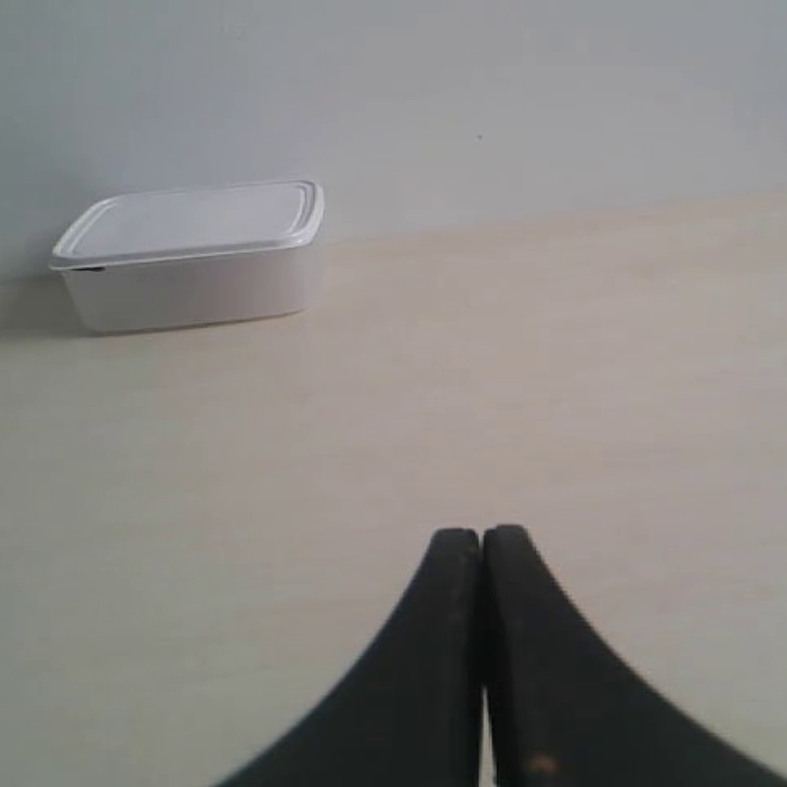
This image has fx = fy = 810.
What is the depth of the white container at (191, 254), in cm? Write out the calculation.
True span ≈ 17.6 cm
Edge pixels: (53, 270), (313, 248)
Span in the image = √((313 − 53)² + (270 − 248)²) = 261 px
Depth = focal length × true span / span in the image = 810 × 17.6 / 261 = 54.6 cm
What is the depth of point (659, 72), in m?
0.651
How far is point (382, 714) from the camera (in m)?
0.071
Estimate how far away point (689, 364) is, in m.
0.502
